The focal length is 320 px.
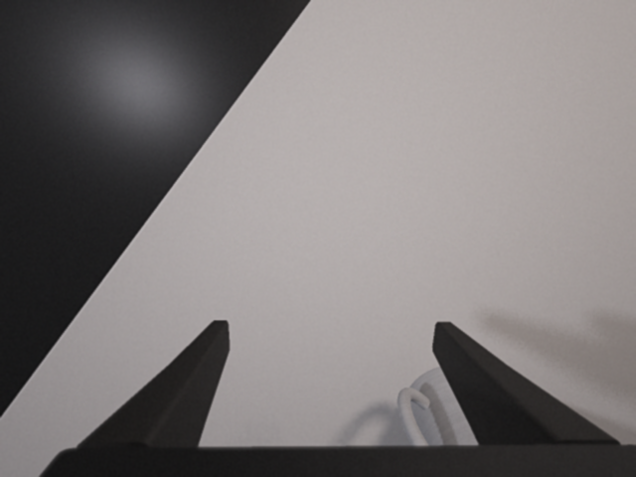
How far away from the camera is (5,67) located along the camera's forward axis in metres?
0.944

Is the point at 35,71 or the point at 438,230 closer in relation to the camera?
the point at 438,230

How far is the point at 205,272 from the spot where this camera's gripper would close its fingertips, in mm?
166

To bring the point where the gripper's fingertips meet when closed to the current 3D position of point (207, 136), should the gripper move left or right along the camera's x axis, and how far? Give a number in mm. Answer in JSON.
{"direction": "left", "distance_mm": 352}

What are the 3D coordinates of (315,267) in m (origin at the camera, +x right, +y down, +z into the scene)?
(-0.002, 0.024, 0.262)

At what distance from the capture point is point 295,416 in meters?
0.305

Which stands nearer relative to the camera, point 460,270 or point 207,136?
point 460,270

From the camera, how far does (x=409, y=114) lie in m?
0.230

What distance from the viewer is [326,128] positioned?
232mm

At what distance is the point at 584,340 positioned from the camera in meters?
0.283

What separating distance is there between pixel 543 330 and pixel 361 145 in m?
0.226

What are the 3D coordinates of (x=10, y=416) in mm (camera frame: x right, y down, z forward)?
(-291, 169, 303)

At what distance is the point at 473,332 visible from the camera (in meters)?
0.280

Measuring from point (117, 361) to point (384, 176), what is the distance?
0.921 feet

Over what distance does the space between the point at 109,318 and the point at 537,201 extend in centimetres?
36.2

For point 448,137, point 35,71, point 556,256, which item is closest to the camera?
point 448,137

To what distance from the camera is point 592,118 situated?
0.759 feet

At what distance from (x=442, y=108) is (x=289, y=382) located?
0.260 meters

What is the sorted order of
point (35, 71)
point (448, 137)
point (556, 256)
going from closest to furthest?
1. point (448, 137)
2. point (556, 256)
3. point (35, 71)

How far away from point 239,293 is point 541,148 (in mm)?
258

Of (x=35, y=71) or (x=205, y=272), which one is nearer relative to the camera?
(x=205, y=272)

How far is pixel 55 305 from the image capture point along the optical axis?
1.162 metres

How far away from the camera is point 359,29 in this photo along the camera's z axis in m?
0.215

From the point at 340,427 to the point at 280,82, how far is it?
0.307 meters

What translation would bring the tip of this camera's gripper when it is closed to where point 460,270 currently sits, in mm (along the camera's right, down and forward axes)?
(112, -13, 134)

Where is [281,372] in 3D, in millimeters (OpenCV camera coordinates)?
(-33, 121, 291)
